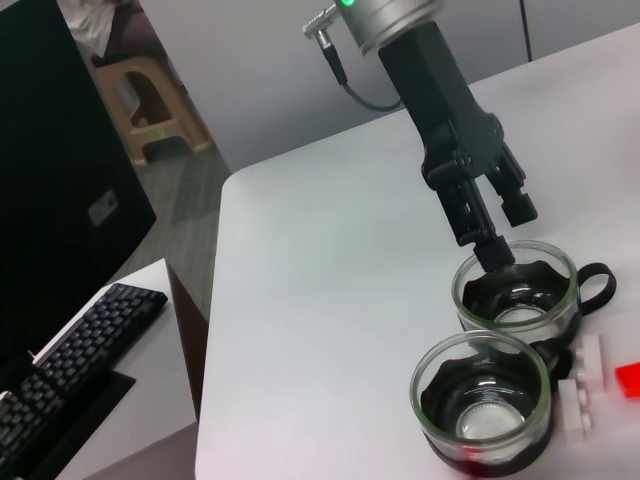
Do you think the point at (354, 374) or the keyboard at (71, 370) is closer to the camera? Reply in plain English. The point at (354, 374), I think.
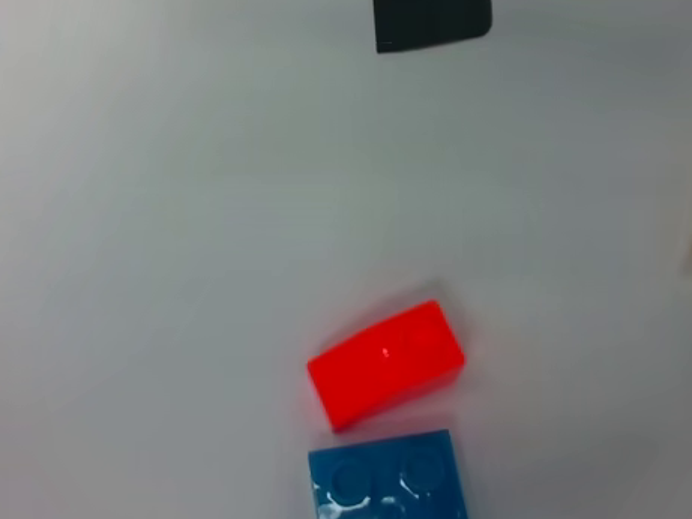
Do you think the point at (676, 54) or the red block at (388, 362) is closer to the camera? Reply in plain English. The red block at (388, 362), I think.
